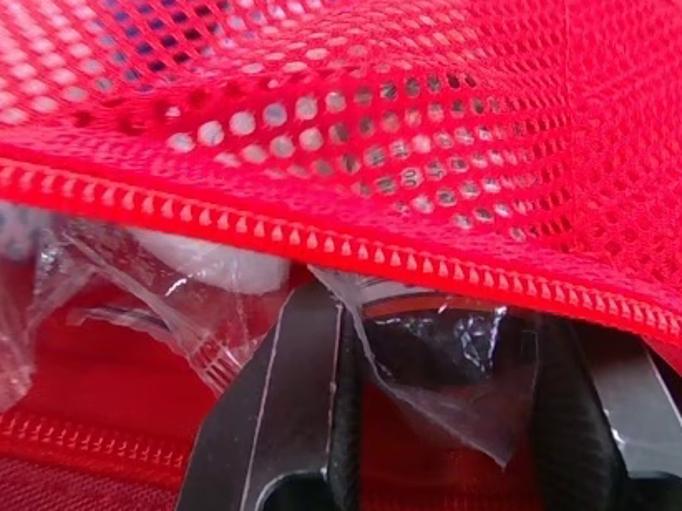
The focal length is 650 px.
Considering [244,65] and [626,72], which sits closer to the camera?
[244,65]

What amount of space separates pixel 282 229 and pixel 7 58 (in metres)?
0.042

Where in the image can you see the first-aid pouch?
(493, 53)

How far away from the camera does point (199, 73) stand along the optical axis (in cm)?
7.7

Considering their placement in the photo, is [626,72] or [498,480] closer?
[498,480]

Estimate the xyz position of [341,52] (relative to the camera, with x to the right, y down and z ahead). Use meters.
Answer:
(0.000, -0.026, 0.084)

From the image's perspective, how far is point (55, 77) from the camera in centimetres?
7.4

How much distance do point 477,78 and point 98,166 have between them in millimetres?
55

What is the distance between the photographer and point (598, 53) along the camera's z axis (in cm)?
11.4

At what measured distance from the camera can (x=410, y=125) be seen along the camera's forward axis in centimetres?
8.0

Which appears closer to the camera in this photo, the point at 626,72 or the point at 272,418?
the point at 272,418

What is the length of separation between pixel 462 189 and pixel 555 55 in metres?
0.046

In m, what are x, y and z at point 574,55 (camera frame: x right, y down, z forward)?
(0.041, -0.035, 0.112)

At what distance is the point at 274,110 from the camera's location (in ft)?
0.247

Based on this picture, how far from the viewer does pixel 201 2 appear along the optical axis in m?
0.087

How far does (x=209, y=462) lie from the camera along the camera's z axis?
0.063 m

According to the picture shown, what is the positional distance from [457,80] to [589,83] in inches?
1.30

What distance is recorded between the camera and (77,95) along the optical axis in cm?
7.2
